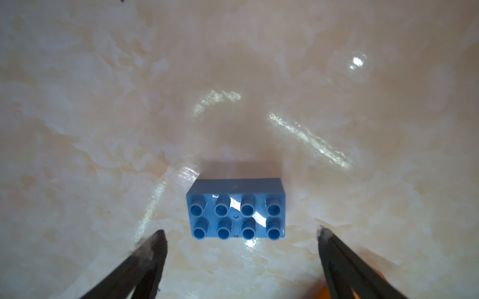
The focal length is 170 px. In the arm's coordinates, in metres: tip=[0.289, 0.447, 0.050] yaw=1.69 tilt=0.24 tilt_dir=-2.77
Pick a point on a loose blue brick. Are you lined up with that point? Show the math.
Loose blue brick: pixel (235, 208)
Going straight down, the gripper lands at: (240, 232)
Error right in the picture ~ -0.003 m
Error up in the picture ~ 0.014 m
Picture right, in the arm's axes = (cos(yaw), sin(yaw)) = (cos(1.69), sin(1.69)) = (-0.119, 0.993)
Picture up, in the arm's axes = (-sin(yaw), cos(yaw)) = (-0.993, -0.119)
Move = error right * picture right + error up * picture up = -0.003 * (-0.119, 0.993) + 0.014 * (-0.993, -0.119) = (-0.014, -0.005) m
Target = tip + move = (0.289, 0.447) + (-0.014, -0.005) = (0.275, 0.442) m
Length of the move = sqrt((-0.014)**2 + (-0.005)**2) = 0.015 m
Lined up (within 0.02 m)? 0.015 < 0.02, so yes
